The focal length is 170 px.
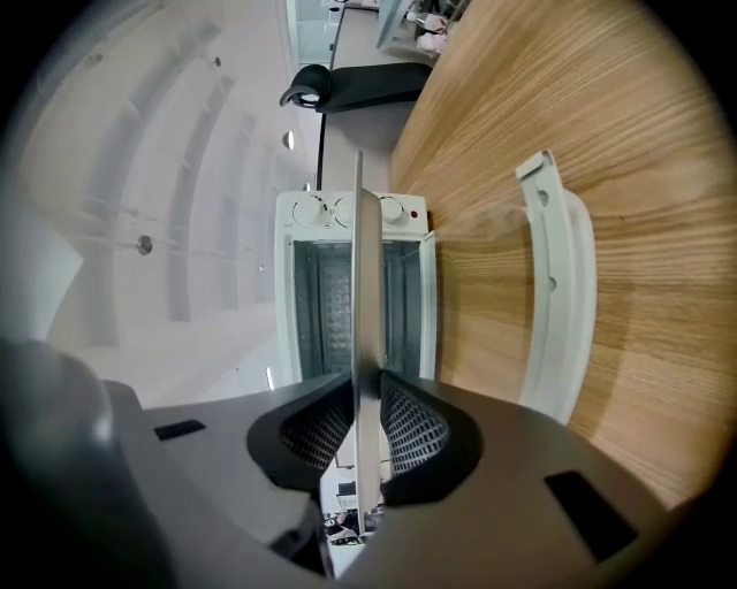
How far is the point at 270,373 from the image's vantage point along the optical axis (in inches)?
148.51

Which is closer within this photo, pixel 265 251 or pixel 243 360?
pixel 243 360

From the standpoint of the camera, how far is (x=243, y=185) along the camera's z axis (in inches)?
136.18

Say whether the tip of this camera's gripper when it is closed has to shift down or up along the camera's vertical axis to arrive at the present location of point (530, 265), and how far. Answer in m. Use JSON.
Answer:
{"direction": "up", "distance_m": 0.075}

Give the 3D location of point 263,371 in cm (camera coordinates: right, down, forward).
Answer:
(-301.3, 234.5, 424.8)

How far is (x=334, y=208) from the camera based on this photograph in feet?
0.82

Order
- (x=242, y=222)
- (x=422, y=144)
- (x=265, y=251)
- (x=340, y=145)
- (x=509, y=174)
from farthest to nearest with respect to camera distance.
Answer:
(x=265, y=251), (x=242, y=222), (x=340, y=145), (x=422, y=144), (x=509, y=174)

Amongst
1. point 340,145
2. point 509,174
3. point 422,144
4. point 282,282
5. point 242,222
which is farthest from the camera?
point 242,222

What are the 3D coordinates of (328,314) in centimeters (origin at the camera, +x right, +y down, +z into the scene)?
(-11.7, 7.5, 49.5)

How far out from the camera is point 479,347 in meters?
0.19

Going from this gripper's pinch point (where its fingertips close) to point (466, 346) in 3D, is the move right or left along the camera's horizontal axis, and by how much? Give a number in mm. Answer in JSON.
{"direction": "right", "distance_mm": 144}

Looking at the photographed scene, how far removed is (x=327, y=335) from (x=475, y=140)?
0.54m

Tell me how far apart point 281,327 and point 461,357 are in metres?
0.27

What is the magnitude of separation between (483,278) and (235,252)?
4756 mm

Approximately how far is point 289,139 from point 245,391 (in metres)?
6.59

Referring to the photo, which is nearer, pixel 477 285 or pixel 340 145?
pixel 477 285

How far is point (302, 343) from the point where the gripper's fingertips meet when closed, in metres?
0.21

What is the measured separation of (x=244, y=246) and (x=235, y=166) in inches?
80.17

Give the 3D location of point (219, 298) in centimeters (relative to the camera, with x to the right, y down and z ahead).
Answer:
(-321.3, 20.9, 306.6)

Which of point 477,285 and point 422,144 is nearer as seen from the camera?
point 477,285

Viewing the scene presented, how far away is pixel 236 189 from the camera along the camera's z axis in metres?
3.28

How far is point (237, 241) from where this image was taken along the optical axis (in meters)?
3.55

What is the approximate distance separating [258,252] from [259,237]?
0.43 m

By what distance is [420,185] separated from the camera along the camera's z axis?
334mm

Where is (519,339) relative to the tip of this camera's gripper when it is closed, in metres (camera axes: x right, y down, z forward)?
(0.157, -0.002, 0.031)

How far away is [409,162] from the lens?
0.38m

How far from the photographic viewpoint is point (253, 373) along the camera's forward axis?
3.94 metres
